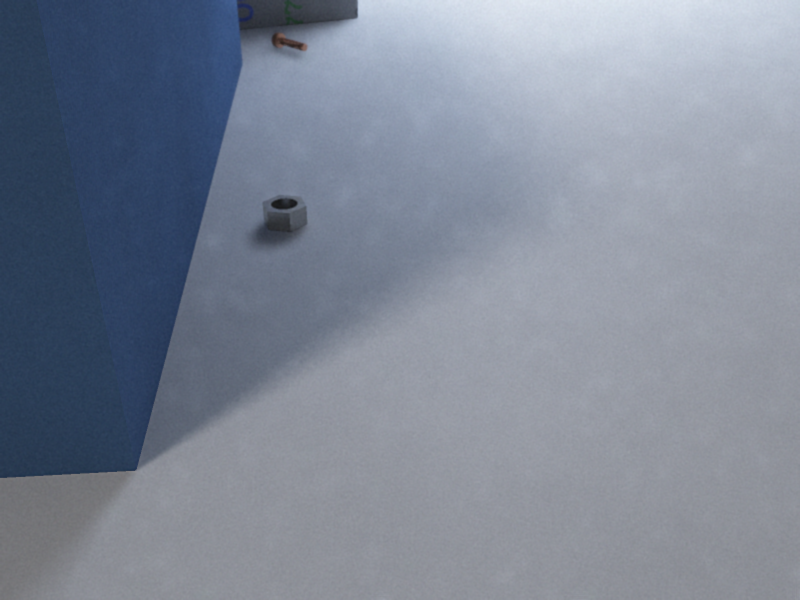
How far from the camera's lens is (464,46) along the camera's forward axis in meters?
0.46

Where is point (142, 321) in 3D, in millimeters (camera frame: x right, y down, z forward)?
(-58, 5, 191)

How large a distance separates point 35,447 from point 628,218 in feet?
0.64

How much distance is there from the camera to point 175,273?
23.2 centimetres

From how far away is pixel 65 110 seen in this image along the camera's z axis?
0.467ft

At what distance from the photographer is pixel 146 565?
158mm

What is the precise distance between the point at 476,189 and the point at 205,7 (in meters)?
0.12

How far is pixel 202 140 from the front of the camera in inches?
11.44

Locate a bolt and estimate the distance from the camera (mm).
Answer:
(282, 42), 456 mm

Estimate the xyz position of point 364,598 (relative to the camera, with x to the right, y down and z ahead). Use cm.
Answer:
(-0.6, 5.3, 15.2)

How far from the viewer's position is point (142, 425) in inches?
7.37

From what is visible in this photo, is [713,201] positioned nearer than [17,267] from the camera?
No

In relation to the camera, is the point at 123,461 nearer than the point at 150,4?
Yes

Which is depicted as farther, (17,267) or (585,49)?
(585,49)

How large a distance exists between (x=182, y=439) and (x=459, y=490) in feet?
0.20

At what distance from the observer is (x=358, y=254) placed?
262 millimetres

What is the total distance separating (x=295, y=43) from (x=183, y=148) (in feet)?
0.71

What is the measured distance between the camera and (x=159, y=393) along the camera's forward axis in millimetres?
203
